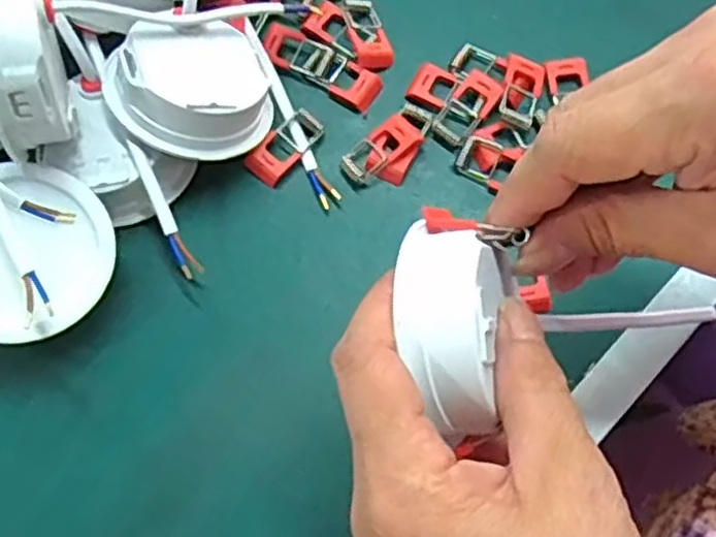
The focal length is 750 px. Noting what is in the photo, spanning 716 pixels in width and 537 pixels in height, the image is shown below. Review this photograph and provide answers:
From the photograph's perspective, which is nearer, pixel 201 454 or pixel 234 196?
pixel 201 454

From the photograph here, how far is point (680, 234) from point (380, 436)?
97mm

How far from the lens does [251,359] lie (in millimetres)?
309

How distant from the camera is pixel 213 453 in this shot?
299mm

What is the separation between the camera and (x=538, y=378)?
21.1 centimetres

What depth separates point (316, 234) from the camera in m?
0.326

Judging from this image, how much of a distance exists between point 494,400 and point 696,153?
0.282 feet

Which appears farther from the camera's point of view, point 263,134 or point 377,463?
point 263,134

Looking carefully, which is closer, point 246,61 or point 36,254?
point 36,254

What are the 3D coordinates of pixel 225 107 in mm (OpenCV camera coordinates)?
(-53, -65, 302)

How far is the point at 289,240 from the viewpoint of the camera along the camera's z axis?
0.326 meters

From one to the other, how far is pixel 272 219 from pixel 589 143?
16.8 centimetres

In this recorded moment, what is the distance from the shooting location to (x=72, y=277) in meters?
0.299

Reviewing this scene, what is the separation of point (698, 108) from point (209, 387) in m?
0.210

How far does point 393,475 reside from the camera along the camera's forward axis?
0.188 meters

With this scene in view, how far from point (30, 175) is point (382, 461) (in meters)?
0.199

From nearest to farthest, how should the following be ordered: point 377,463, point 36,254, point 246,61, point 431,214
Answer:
point 377,463 < point 431,214 < point 36,254 < point 246,61

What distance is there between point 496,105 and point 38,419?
0.235 meters

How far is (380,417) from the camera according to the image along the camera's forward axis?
0.194m

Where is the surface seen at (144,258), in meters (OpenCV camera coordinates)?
(-0.092, -0.004, 0.324)

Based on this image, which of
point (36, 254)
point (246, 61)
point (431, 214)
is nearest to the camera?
point (431, 214)

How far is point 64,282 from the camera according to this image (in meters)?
0.298

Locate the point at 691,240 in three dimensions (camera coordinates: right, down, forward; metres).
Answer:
(0.090, -0.008, 0.202)
